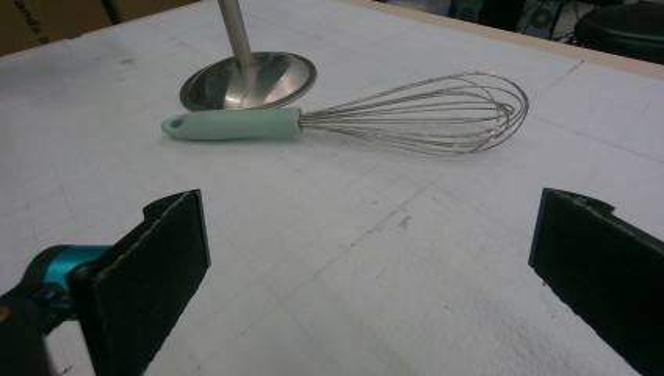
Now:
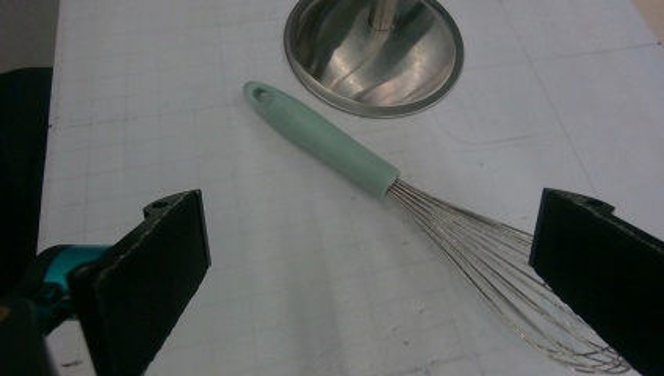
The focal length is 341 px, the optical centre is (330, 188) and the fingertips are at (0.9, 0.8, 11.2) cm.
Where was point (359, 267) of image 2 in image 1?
[309, 180]
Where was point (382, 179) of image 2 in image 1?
[290, 119]
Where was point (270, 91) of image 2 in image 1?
[183, 117]
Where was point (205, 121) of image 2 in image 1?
[138, 162]
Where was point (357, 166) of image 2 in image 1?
[269, 122]
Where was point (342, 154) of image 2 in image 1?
[255, 122]
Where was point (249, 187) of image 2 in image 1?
[194, 179]
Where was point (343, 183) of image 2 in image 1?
[268, 147]
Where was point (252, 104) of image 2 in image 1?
[173, 135]
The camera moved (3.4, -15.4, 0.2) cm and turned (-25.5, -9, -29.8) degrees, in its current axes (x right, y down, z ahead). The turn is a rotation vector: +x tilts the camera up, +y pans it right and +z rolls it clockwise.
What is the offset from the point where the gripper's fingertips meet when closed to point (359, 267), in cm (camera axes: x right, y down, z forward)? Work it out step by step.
In image 1: (309, 180)
Lens distortion: small
Without the rotation = (309, 180) rotated by (25.5, 9, 29.8) degrees = (412, 26)
Parallax in y = 26 - 267 = -241 px
Pixels from centre = 26 - 188 = -162 px
Depth = (focal length · move down - pixels from centre · move ahead) / parallax = (341 · (-15.4) - (-162) · 0.2) / (-241) = (-5251.4 - (-32.4)) / (-241) = -5219 / (-241) = 21.7 cm
Right of the camera = (x - centre x) · depth / focal length = (359 - 330) · 21.7 / 341 = 1.8 cm
Down from the camera = (y - centre y) · depth / focal length = (267 - 188) · 21.7 / 341 = 5.0 cm
From the fingertips = (right, down, depth) - fingertips = (1.8, 5.0, 21.7) - (0.9, 0.8, 11.2) = (0.9, 4.2, 10.5) cm
Between the fingers? no
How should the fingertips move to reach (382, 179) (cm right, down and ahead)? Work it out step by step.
In image 1: (290, 119)
Lens distortion: small
Without the rotation = (290, 119) rotated by (25.5, 9, 29.8) degrees = (434, -60)
Parallax in y = -60 - 179 = -239 px
Pixels from centre = -60 - 188 = -248 px
Depth = (focal length · move down - pixels from centre · move ahead) / parallax = (341 · (-15.4) - (-248) · 0.2) / (-239) = (-5251.4 - (-49.6)) / (-239) = -5201.8 / (-239) = 21.8 cm
Right of the camera = (x - centre x) · depth / focal length = (382 - 330) · 21.8 / 341 = 3.3 cm
Down from the camera = (y - centre y) · depth / focal length = (179 - 188) · 21.8 / 341 = -0.6 cm
From the fingertips = (right, down, depth) - fingertips = (3.3, -0.6, 21.8) - (0.9, 0.8, 11.2) = (2.4, -1.4, 10.6) cm
Between the fingers? no
